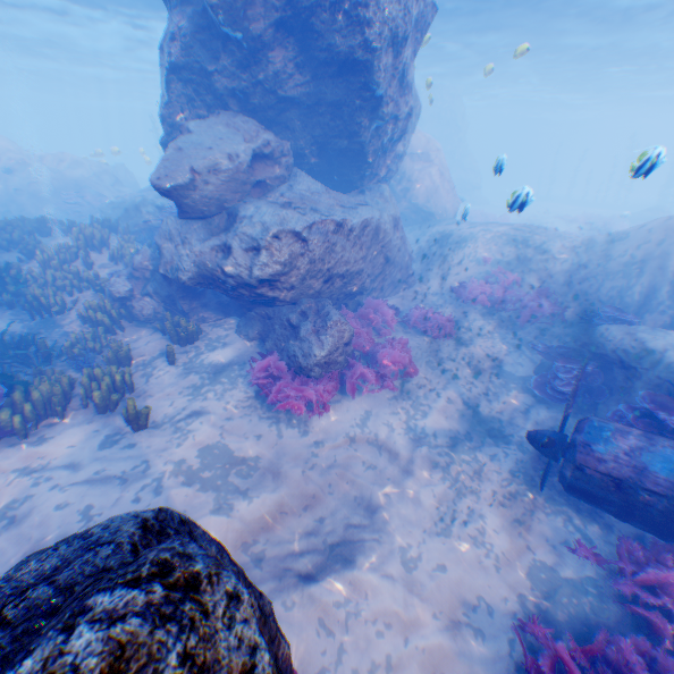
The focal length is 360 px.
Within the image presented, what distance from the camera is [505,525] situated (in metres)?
6.03

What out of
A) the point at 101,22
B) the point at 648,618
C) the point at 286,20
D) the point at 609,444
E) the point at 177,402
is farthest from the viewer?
the point at 101,22

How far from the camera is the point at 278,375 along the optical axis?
7.96m

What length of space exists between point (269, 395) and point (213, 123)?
7.11 metres

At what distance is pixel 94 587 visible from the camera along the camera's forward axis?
97 centimetres

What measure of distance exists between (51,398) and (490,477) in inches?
335

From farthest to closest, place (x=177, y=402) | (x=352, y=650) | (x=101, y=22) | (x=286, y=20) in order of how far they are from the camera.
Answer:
1. (x=101, y=22)
2. (x=286, y=20)
3. (x=177, y=402)
4. (x=352, y=650)

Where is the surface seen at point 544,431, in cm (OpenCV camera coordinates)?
(382, 174, 684)

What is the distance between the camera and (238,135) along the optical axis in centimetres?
906

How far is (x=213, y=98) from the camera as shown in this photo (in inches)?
367

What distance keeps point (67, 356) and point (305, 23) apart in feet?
31.8

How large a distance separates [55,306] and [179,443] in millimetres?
6289

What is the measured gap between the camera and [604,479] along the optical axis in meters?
5.72

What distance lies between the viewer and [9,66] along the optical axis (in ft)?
127

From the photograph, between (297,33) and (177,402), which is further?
(297,33)

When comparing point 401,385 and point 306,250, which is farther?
point 401,385

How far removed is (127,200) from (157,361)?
14156 millimetres

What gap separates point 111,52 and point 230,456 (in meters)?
42.6

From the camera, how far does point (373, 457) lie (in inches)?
274

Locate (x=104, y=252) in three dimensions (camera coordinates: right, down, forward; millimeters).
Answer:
(-8060, -2942, 12339)

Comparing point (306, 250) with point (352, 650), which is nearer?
point (352, 650)

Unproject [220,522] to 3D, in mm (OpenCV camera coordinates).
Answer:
(-1645, 2609, 5150)

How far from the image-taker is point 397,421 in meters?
7.89
